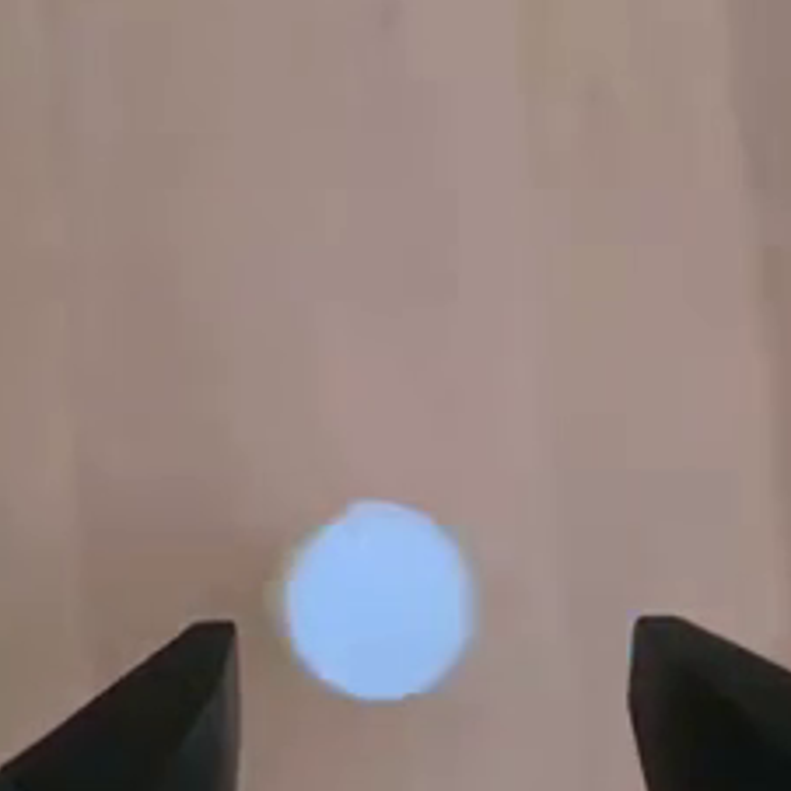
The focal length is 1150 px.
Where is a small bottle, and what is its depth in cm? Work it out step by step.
Location: (376, 603)
Edges: (376, 502), (376, 698)
Apparent size = 698 − 502 = 196 px
Physical size ≈ 2.7 cm
Depth = focal length × physical size ÷ apparent size = 1150 × 2.7 ÷ 196 = 15.8 cm
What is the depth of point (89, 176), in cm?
21.6
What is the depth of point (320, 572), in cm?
15.5
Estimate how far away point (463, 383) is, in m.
0.22
